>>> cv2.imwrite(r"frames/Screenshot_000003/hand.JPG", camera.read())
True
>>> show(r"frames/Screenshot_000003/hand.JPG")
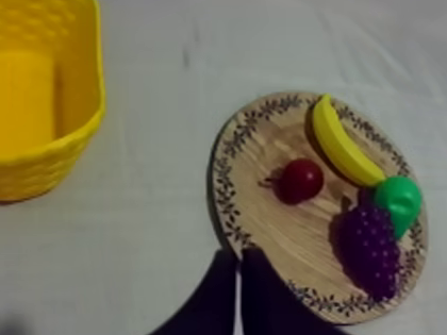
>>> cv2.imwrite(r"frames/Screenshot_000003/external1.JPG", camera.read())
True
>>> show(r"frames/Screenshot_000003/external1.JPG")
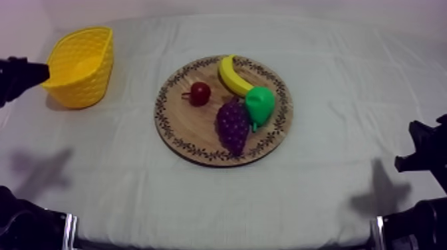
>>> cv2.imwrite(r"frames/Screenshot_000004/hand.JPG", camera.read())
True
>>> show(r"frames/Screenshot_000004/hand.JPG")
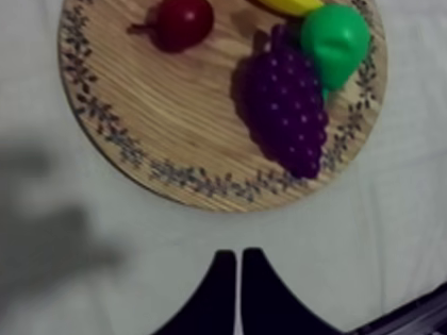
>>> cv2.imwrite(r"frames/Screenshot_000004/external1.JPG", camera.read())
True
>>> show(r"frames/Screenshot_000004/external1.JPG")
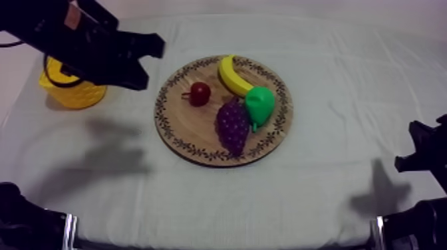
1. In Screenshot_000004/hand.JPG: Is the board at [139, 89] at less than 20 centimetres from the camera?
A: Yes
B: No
B
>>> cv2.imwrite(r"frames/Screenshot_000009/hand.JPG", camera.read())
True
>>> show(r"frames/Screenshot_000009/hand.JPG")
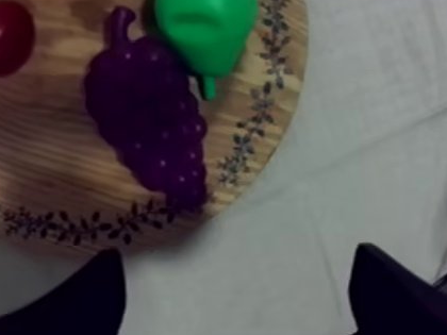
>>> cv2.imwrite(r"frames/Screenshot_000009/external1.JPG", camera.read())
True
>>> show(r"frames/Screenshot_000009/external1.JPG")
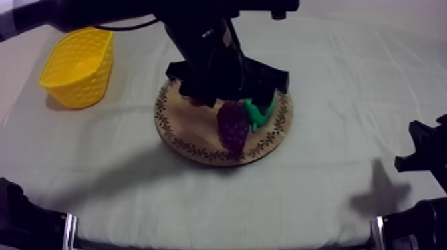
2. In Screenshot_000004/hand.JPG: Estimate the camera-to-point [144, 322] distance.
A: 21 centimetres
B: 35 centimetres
B
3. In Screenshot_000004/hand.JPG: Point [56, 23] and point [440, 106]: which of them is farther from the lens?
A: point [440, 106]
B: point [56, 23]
A
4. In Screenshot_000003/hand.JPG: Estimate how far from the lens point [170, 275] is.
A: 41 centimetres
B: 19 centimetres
A
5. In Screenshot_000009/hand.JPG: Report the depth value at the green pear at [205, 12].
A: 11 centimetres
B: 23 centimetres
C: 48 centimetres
B
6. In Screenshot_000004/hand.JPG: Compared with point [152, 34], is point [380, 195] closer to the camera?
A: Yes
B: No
B
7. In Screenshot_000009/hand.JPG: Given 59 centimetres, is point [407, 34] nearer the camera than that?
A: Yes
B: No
A
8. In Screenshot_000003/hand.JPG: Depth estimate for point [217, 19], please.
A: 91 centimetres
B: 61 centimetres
B
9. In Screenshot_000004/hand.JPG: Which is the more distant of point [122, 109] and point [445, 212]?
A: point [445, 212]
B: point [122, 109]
A
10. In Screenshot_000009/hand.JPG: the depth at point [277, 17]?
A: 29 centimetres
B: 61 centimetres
A
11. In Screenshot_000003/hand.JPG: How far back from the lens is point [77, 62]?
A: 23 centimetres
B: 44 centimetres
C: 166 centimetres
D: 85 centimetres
B
